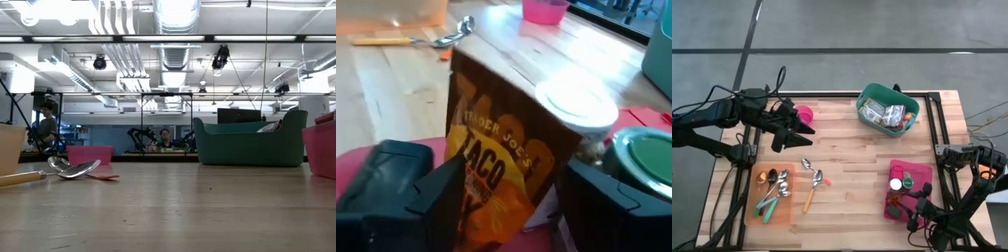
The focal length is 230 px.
the taco seasoning packet @ (x=493, y=171) left/right of gripper = Left.
